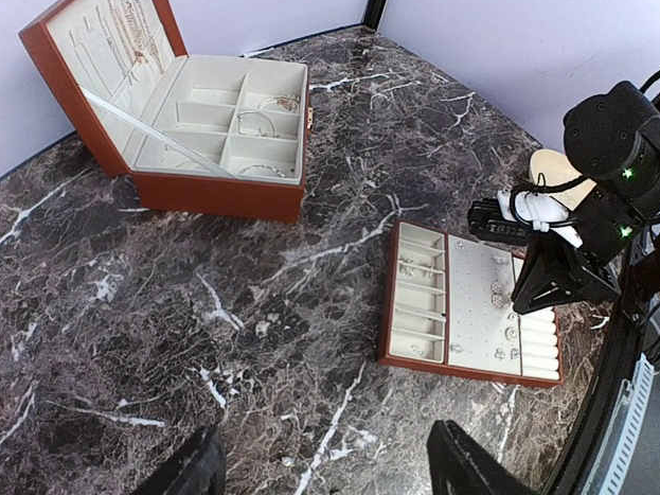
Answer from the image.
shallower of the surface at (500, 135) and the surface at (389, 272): the surface at (389, 272)
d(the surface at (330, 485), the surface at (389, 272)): 213 mm
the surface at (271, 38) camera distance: 610 mm
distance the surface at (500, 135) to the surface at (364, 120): 261 mm
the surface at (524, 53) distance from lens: 582 mm
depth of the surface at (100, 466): 221 mm
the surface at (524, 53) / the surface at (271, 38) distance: 499 mm
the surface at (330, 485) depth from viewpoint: 257 mm
